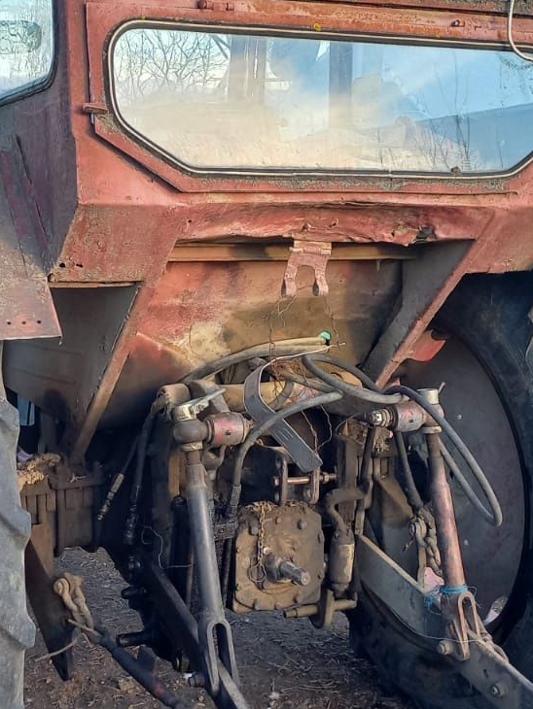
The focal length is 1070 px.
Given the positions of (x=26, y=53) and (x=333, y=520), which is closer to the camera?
(x=26, y=53)

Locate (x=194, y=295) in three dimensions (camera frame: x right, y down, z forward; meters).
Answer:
(-0.20, -0.16, 2.88)

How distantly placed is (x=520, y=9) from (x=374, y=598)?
1.88 m

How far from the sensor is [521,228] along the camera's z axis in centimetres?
292

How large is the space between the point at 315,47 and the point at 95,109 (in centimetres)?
67

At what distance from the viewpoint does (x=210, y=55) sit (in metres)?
2.57

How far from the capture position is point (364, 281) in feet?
10.3

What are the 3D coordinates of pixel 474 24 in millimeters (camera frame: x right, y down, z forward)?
(564, -898, 2875)

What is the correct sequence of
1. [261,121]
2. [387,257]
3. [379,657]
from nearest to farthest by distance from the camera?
[261,121], [387,257], [379,657]

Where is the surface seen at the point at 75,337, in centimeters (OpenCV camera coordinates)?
(-53, -5, 297)

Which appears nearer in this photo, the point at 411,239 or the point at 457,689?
the point at 411,239

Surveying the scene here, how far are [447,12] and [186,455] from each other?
143 centimetres

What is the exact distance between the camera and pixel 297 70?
2.69 m

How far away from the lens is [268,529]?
126 inches

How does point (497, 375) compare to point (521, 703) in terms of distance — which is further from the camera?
point (497, 375)

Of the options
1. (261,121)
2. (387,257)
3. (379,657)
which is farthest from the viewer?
(379,657)

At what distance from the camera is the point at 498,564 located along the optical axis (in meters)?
3.38

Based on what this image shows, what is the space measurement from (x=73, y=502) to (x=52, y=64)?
1.49 meters

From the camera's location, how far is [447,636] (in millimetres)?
2869

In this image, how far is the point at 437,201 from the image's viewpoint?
2769mm

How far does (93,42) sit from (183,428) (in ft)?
3.33

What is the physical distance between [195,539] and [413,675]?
4.01 ft

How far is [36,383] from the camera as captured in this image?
11.2 ft
